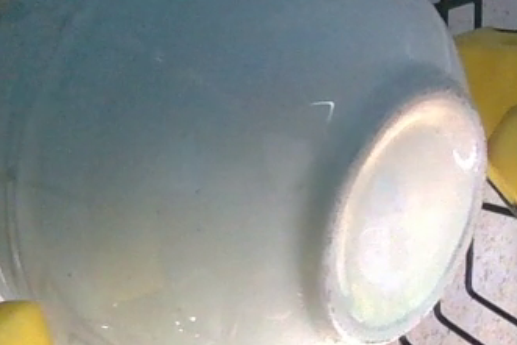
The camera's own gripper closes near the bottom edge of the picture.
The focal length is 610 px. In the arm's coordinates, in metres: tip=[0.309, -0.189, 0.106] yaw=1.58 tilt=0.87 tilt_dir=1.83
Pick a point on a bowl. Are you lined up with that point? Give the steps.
Bowl: pixel (224, 149)
Where the gripper would land if lowered straight down: (316, 321)
Offset right in the picture ≈ -0.009 m
Offset up in the picture ≈ 0.029 m
Picture right, in the arm's axes = (cos(yaw), sin(yaw)) = (cos(1.58), sin(1.58)) = (-0.009, 1.000)
Picture up, in the arm's axes = (-sin(yaw), cos(yaw)) = (-1.000, -0.009)
Move = offset right · picture right + offset up · picture up = -0.009 · (-0.009, 1.000) + 0.029 · (-1.000, -0.009) = (-0.029, -0.009) m
Target = tip + move = (0.309, -0.189) + (-0.029, -0.009) = (0.280, -0.198) m
Distance to move = √((-0.029)² + (-0.009)²) = 0.030 m
Lined up (within 0.02 m)? 0.030 ≥ 0.02, so no
